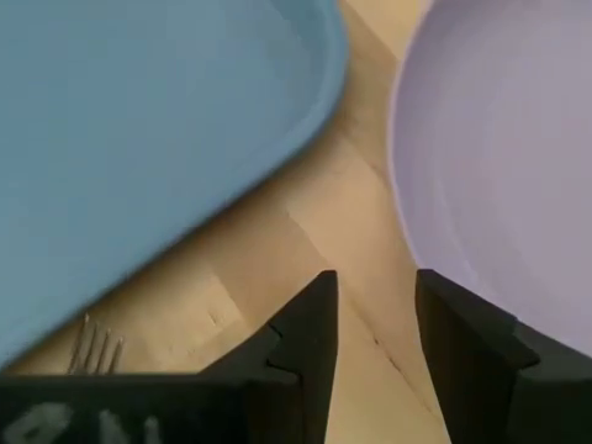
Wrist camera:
[request] Depth reading at the tray seen at column 111, row 147? Reply in plain English.
[reply] The depth at the tray seen at column 111, row 147 is 214 mm.
[request] Are my finger tips less than 71 mm off from the plate seen at column 566, row 160? (yes/no)
[reply] no
[request] For a straight-on approach to the tray seen at column 111, row 147, what lateral and vertical repositioning does the gripper need first? Reply in plain English.
[reply] To line the gripper up with the tray seen at column 111, row 147, it should move 136 mm to the left and 18 mm up.
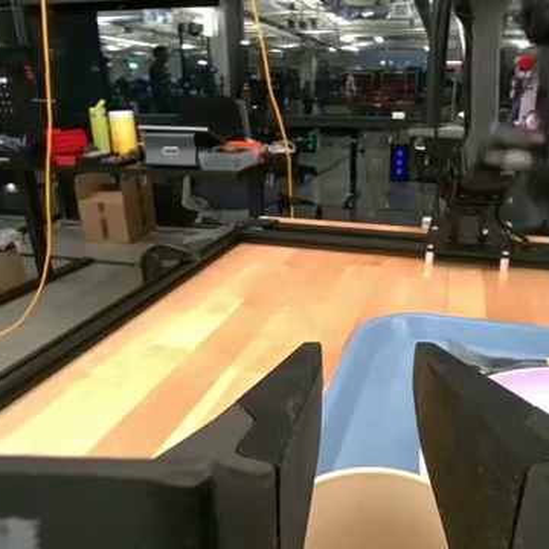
[request] Depth reading at the cup seen at column 366, row 511? Reply in plain English.
[reply] The depth at the cup seen at column 366, row 511 is 193 mm.
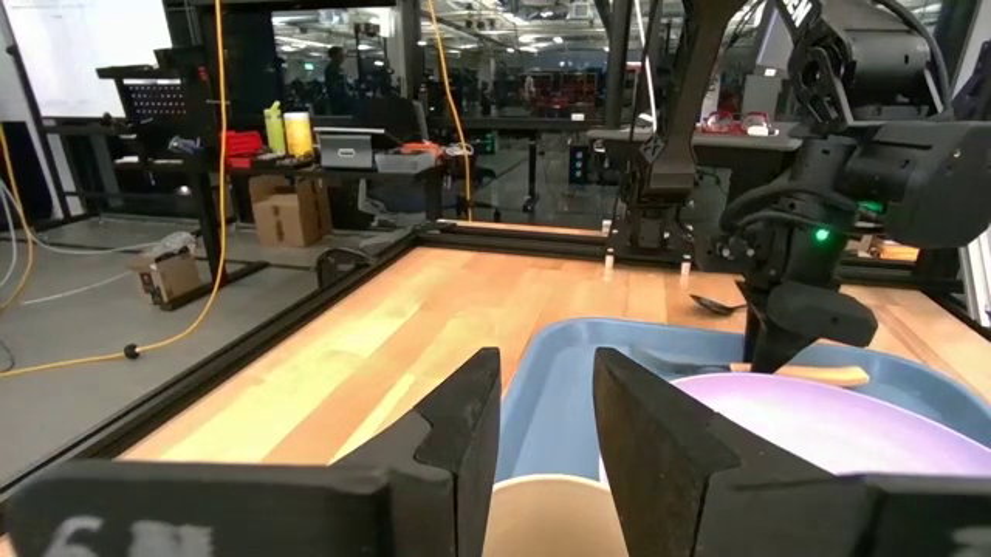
[request] Depth reading at the cup seen at column 542, row 519? Reply in plain English.
[reply] The depth at the cup seen at column 542, row 519 is 193 mm.
